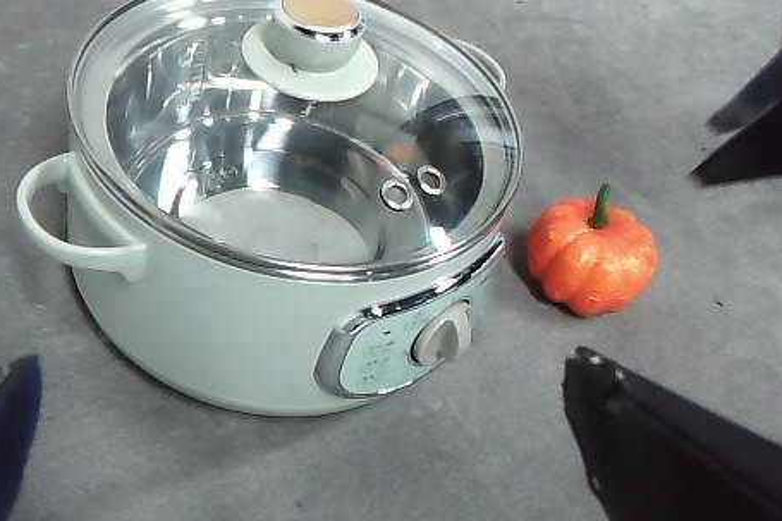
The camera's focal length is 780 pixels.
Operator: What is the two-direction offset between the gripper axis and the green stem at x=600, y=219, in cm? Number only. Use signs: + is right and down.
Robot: (19.2, 10.7)
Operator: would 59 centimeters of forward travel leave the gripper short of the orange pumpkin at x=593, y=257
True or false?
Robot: false
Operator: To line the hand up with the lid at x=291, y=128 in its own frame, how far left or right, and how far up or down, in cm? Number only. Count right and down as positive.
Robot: (-1.0, 4.8)
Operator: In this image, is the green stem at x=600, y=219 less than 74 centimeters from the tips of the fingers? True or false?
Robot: true
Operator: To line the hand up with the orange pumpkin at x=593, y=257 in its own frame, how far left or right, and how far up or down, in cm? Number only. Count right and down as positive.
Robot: (18.3, 12.5)
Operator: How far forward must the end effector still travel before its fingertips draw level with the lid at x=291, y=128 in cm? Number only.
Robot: 37.5
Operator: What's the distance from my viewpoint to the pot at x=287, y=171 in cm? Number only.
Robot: 52.6
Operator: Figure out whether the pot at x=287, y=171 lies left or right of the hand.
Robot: left
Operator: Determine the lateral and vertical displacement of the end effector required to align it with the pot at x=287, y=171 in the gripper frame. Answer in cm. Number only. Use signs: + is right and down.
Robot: (-1.3, 8.2)
